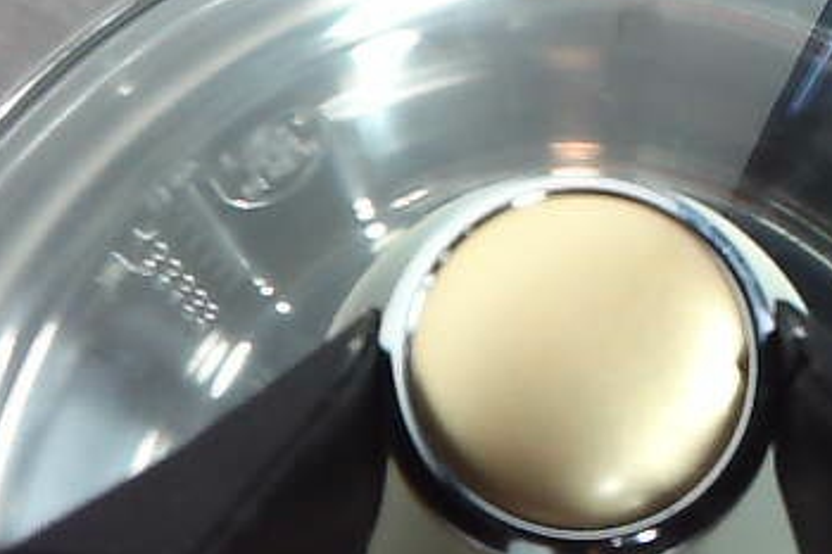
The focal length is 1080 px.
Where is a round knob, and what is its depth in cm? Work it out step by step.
Pixel: (578, 360)
Opposite edges: (537, 524), (625, 198)
Span in pixels = √((625 - 537)² + (524 - 198)²) = 338 px
Actual span ≈ 3.6 cm
Distance = focal length × actual span / span in pixels = 1080 × 3.6 / 338 = 11.5 cm
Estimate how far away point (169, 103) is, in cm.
21.5
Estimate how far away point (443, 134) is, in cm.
23.7
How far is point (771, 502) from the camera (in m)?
0.107
